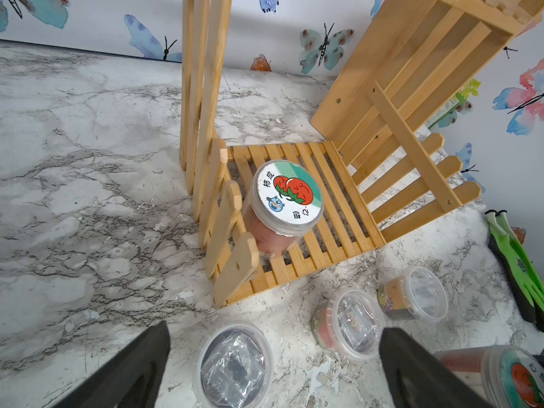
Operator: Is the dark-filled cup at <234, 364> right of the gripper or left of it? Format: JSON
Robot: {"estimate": "left"}
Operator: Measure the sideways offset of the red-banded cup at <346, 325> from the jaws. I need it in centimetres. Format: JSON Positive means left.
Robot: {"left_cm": -7.9}
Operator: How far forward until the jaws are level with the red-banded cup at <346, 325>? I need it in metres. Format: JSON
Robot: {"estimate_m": 0.106}
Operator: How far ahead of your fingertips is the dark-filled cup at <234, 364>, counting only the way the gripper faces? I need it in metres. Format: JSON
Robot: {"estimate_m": 0.056}
